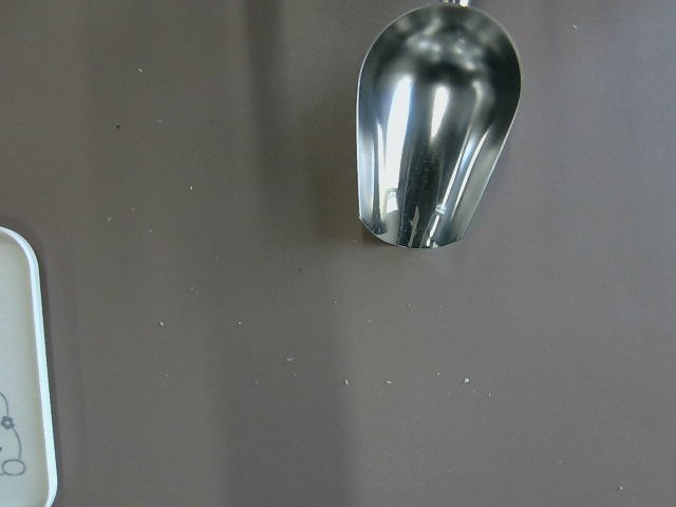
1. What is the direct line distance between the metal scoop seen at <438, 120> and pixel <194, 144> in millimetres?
170mm
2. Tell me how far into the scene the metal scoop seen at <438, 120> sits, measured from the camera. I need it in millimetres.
305mm
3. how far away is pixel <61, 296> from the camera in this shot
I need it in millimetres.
356mm
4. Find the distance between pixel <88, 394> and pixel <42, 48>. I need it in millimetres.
256mm
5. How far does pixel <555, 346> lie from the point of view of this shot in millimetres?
323mm
